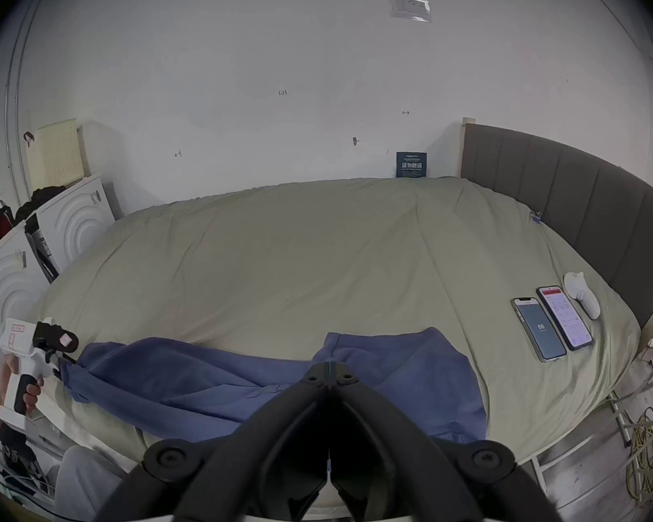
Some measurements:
[request] the depth at the spot at [159, 163]? (Unit: centimeters) Reply in plain English.
[reply] The range from the camera to the spot at [159, 163] is 106.2 centimetres.
[request] Please compare the spot at [321, 279] and the spot at [210, 387] and say which is nearer to the camera. Reply in plain English.
[reply] Of the spot at [321, 279] and the spot at [210, 387], the one in front from the camera's view is the spot at [210, 387].
[request] Which is nearer to us in this shot, the spot at [452, 414] or the spot at [471, 333]? Reply in plain English.
[reply] Of the spot at [471, 333] and the spot at [452, 414], the one nearer the lens is the spot at [452, 414].
[request] In this picture, how far from the camera is the spot at [136, 267]? (Unit: centimeters) Reply in plain English.
[reply] Judging by eye, the spot at [136, 267] is 53.6 centimetres from the camera.
[request] dist the spot at [452, 414] to the spot at [471, 333]? (Unit: centimeters) Reply in plain English.
[reply] The spot at [452, 414] and the spot at [471, 333] sit about 15.4 centimetres from each other.
[request] Along the viewing direction, how far away is the spot at [465, 261]? (Unit: centimeters) Reply in plain English.
[reply] The camera depth at the spot at [465, 261] is 45.2 centimetres.
